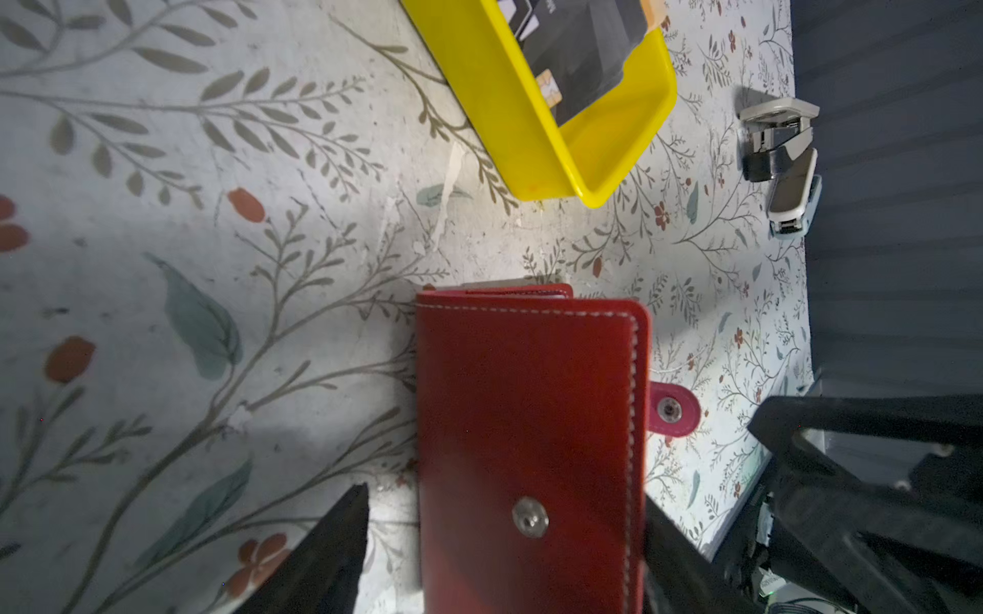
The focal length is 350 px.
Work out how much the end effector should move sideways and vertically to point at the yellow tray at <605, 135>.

right 52 mm, up 83 mm

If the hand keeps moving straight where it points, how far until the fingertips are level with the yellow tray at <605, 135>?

roughly 109 mm

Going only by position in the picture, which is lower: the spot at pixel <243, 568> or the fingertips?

the spot at pixel <243, 568>

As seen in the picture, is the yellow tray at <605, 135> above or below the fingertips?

above

